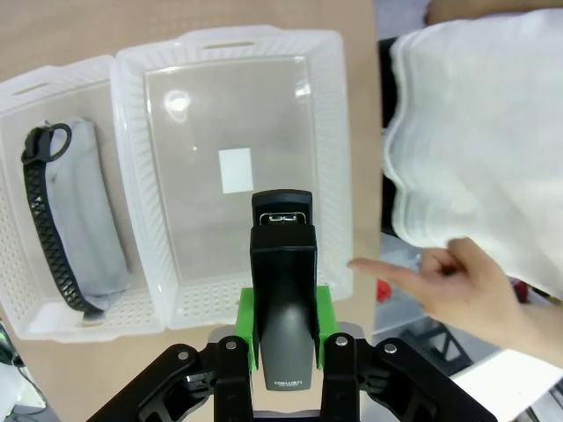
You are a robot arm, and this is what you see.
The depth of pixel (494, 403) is 0.741 m.
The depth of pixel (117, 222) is 0.345 m.
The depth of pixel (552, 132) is 0.222 m.
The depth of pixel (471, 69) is 0.299 m.
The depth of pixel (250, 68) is 0.330 m.
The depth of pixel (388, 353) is 0.095 m.
